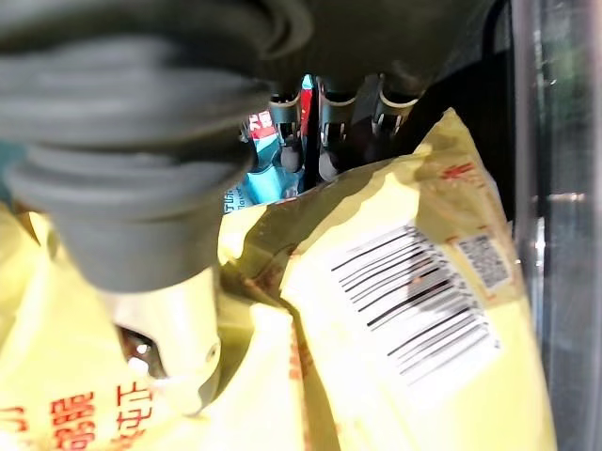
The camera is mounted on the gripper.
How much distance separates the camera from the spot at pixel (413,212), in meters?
0.104 meters
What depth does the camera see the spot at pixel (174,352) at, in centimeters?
6.8 centimeters
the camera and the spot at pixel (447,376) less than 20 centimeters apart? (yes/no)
yes
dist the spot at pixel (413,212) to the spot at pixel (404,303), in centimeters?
3.2 centimeters
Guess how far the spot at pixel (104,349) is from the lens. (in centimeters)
8.6 centimeters
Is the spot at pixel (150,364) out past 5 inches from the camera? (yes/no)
no
